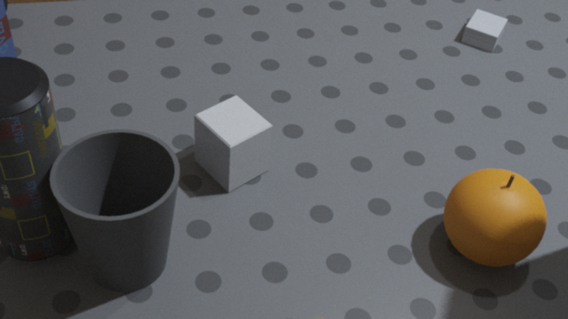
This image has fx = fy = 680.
distance camera to the point at (100, 197) (inches) = 17.6
depth at the cup located at (118, 189) (inches) = 17.8
depth reading for the block located at (232, 142) (inches) = 18.9
